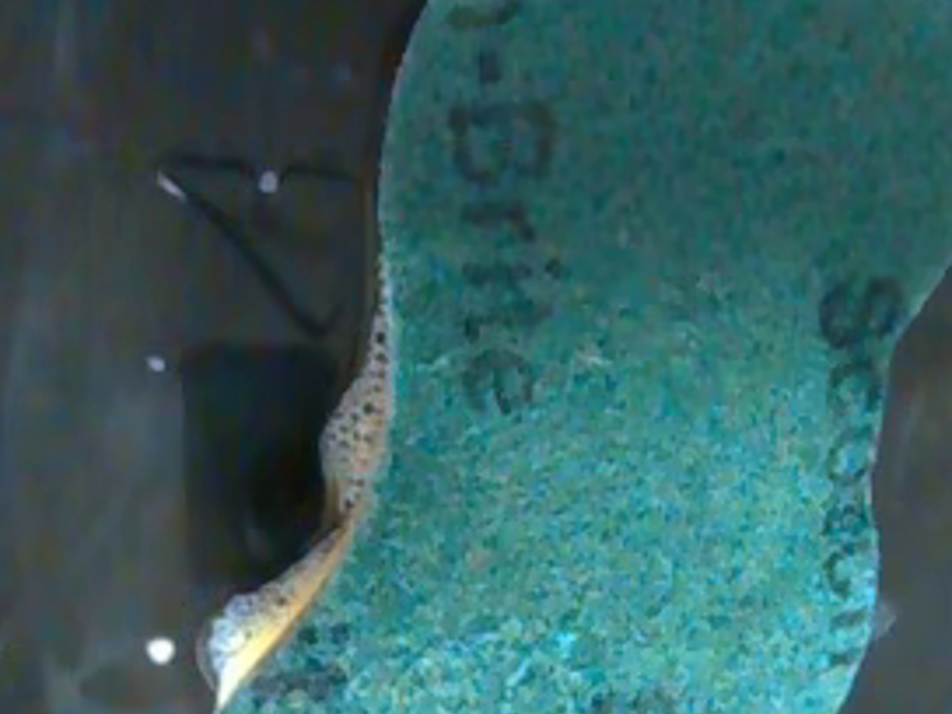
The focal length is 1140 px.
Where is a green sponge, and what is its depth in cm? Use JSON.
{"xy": [715, 131], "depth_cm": 12.2}
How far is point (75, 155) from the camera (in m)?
0.15
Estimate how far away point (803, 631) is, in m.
0.14
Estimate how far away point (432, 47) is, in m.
0.12
